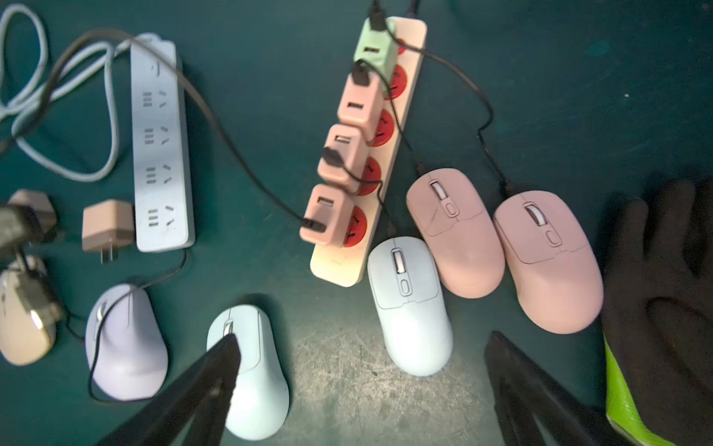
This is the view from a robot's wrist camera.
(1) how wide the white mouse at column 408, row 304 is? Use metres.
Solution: 0.056 metres
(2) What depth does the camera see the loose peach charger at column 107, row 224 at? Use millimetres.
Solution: 272 millimetres
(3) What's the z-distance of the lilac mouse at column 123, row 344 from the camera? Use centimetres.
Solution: 24.0 centimetres
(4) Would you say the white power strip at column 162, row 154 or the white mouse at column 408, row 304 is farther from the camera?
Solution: the white power strip
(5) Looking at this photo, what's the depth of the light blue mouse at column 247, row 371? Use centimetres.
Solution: 21.7 centimetres
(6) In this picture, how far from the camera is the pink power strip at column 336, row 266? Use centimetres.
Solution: 22.7 centimetres
